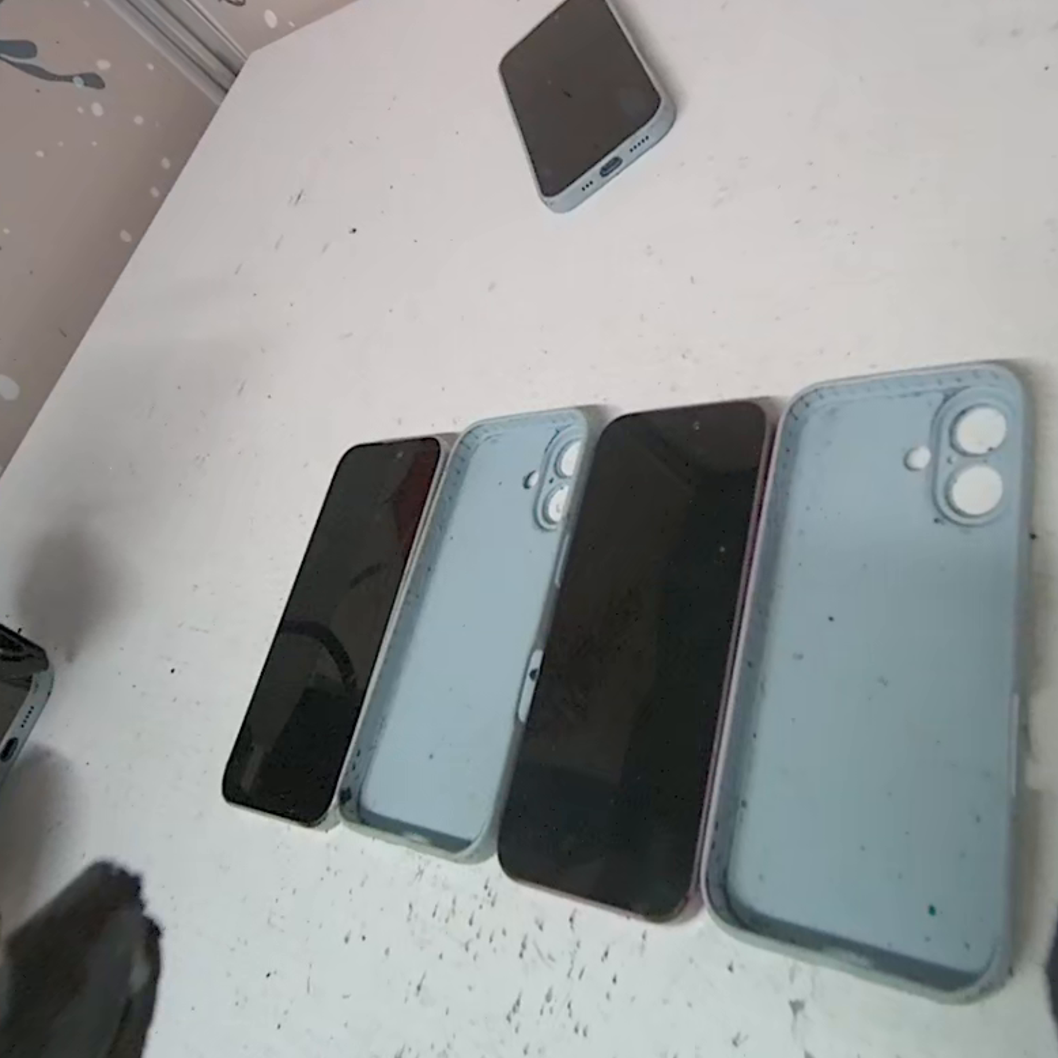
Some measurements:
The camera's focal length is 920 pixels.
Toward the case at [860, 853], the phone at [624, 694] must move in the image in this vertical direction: down.
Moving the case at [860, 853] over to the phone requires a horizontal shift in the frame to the left.
